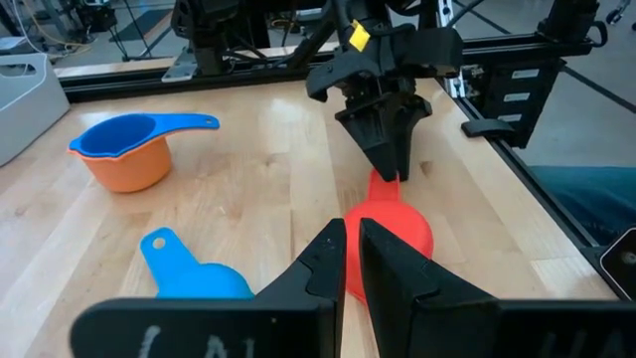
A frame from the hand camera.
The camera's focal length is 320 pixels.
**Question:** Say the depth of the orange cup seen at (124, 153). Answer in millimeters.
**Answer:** Roughly 307 mm.

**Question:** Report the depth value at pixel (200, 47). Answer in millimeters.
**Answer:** 506 mm, roughly.

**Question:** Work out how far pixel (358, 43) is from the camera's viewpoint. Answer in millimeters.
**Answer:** About 298 mm from the camera.

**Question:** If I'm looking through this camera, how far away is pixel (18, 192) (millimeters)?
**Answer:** 360 mm.

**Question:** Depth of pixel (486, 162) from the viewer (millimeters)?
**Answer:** Roughly 343 mm from the viewpoint.

